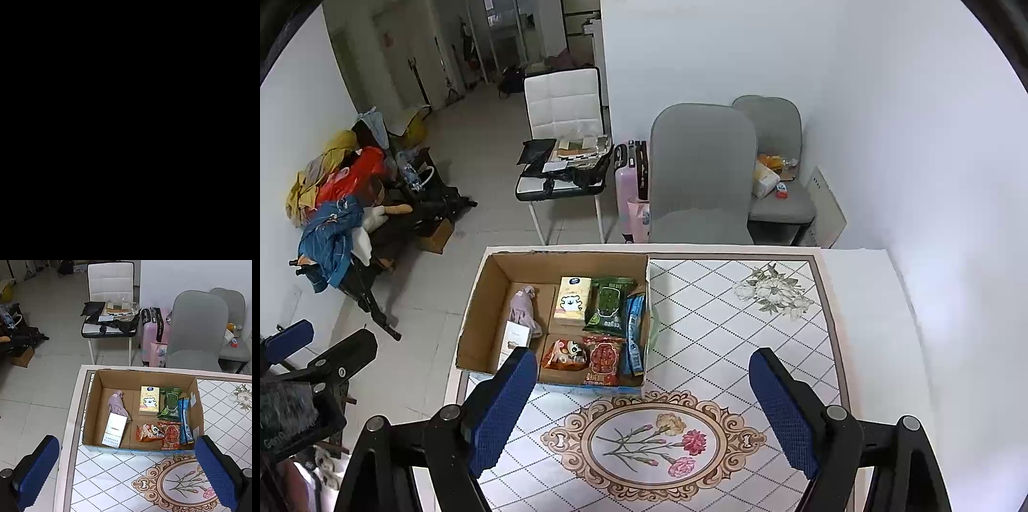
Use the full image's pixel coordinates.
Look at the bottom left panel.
Which one is less deep in the scene, the white pack @ 115,430 or the pink suitcase @ 154,330?
The white pack
I want to know how far the green wipes pack @ 170,403 is from the camera. Give it in cm. Roughly is fine.
55 cm
The yellow tissue pack @ 148,399, length end to end (cm)? Roughly is fine.
10 cm
Give the depth of the white chair @ 112,282 relative to the camera. Give it in cm. Roughly is fine.
127 cm
Planning a pinch grasp on the yellow tissue pack @ 148,399: how wide is it (cm)? Roughly is fine.
6 cm
